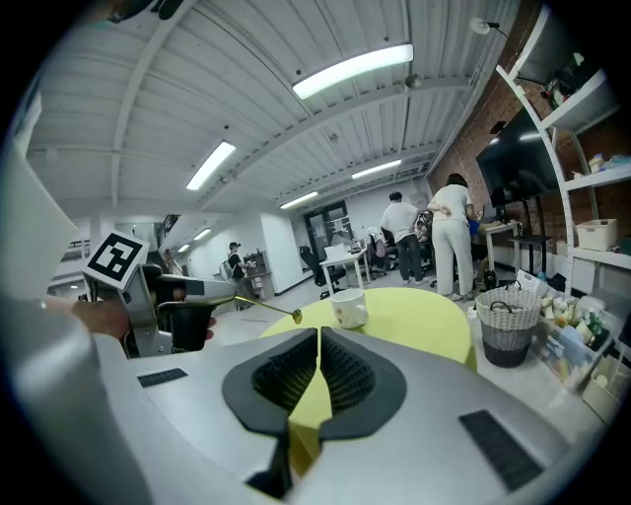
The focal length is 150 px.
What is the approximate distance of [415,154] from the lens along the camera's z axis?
10.788 ft

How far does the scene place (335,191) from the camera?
5178 mm

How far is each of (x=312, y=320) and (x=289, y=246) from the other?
16.316 feet

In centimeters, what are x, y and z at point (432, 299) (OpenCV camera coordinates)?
(40.7, 16.0, 44.4)

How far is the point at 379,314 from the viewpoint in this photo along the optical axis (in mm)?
476

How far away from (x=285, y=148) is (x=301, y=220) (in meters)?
3.445

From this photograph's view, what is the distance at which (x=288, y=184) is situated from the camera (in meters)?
4.330

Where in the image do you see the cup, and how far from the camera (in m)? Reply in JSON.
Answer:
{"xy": [347, 309], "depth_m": 0.409}

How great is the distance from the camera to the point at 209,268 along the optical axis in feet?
17.762

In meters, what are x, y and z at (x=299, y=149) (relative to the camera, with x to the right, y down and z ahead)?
(-0.397, -2.244, 2.798)

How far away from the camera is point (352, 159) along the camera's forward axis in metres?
3.613

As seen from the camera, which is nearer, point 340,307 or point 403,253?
point 340,307

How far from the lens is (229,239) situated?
4.891 meters

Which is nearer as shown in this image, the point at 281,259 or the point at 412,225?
the point at 412,225

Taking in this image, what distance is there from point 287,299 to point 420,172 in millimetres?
6301

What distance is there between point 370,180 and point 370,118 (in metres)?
2.713

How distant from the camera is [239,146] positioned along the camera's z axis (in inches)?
85.96

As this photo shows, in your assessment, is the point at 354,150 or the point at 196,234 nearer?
the point at 354,150
